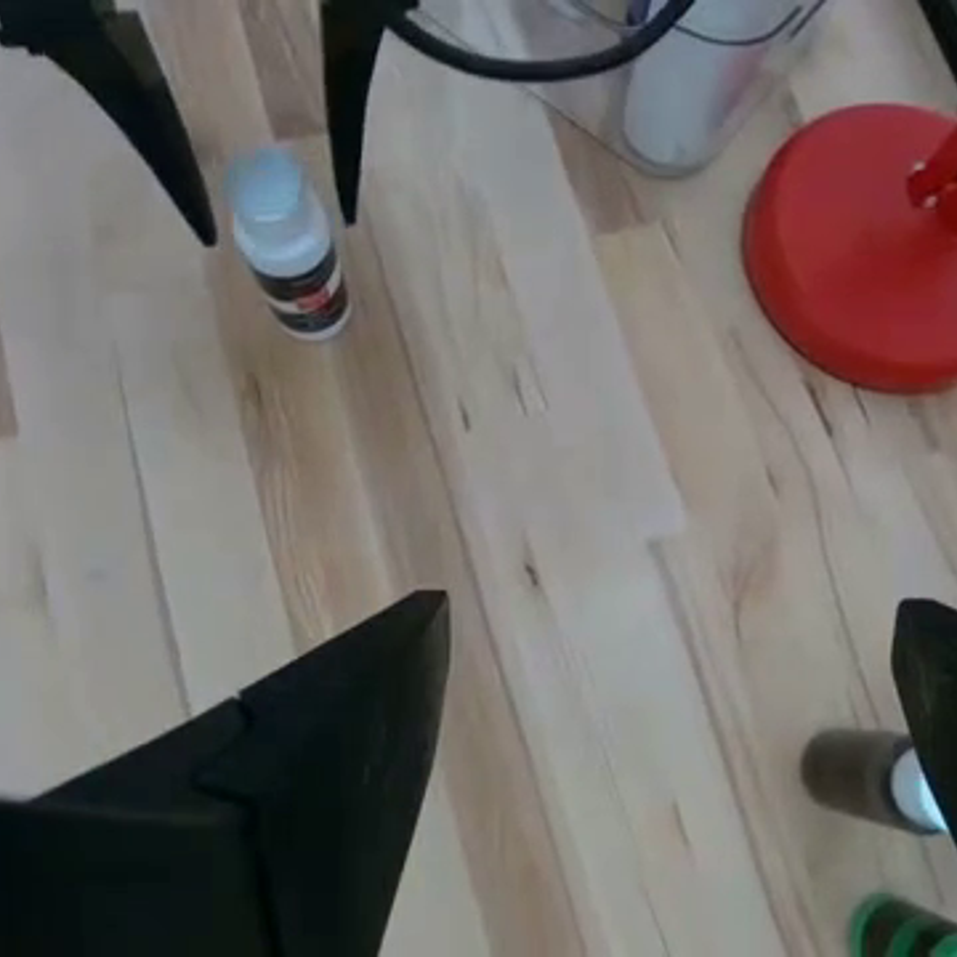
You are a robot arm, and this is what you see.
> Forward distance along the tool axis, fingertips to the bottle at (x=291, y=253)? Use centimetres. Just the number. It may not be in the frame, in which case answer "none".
22.4
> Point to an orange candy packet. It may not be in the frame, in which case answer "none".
none
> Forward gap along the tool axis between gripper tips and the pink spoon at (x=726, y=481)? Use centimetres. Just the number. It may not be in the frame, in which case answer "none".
none
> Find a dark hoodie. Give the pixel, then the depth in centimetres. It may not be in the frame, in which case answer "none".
none
